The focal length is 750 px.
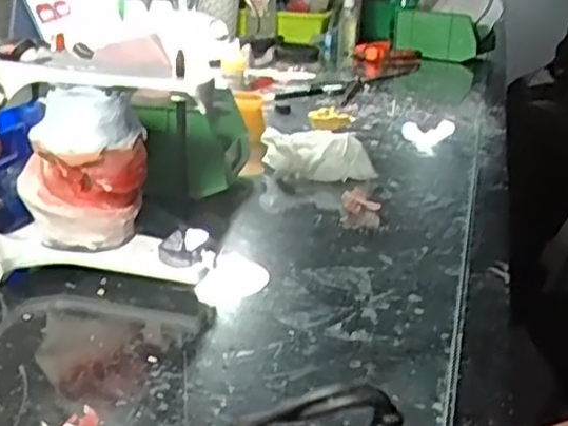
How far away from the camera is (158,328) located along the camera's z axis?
0.527 meters

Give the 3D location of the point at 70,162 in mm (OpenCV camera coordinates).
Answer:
(-140, -33, 490)

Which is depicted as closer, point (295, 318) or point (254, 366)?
point (254, 366)

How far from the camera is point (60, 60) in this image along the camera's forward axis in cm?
51.5

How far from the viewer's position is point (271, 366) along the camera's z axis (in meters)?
0.436

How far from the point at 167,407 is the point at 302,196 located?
1.285ft

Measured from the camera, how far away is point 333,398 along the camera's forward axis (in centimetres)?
16.8

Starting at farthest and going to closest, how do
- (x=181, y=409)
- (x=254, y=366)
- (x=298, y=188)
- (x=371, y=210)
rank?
(x=298, y=188) → (x=371, y=210) → (x=254, y=366) → (x=181, y=409)

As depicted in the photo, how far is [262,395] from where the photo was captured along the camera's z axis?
41.2 cm

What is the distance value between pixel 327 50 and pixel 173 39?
1.646 ft

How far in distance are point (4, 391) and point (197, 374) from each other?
0.106 m

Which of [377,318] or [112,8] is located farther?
[112,8]

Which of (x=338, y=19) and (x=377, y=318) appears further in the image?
(x=338, y=19)

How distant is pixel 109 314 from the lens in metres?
0.533

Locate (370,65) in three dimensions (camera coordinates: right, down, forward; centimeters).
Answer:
(16.4, -27.9, 143.4)

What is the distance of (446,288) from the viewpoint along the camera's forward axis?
1.755 feet

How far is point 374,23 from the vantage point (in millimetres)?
1785

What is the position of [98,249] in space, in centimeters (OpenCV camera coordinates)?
(-12.9, 2.5, 52.0)

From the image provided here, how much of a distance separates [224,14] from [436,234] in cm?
100.2

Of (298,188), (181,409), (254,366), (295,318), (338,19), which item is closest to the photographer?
(181,409)

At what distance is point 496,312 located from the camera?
0.508 metres

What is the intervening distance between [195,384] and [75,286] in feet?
0.499

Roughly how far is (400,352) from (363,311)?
0.055 m
